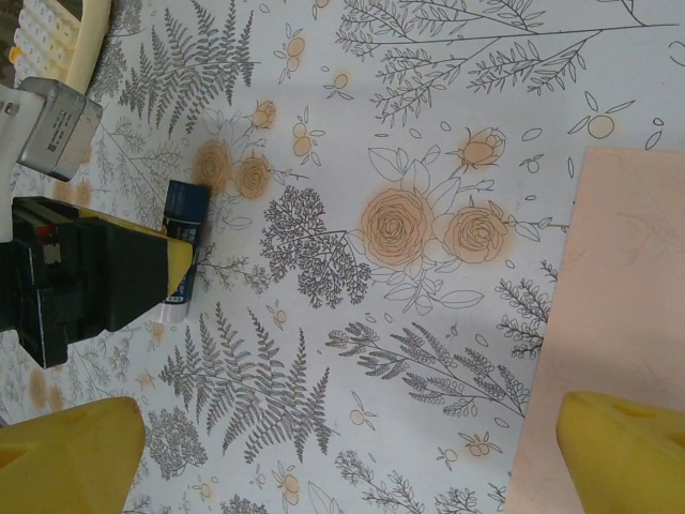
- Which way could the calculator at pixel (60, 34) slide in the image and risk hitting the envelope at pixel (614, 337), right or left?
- Right
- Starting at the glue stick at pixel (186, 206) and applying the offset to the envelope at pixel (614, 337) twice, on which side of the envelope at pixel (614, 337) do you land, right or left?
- Right
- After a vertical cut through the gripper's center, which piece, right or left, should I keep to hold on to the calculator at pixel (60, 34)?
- Left
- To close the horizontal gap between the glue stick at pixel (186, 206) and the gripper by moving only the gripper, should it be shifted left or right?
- Left
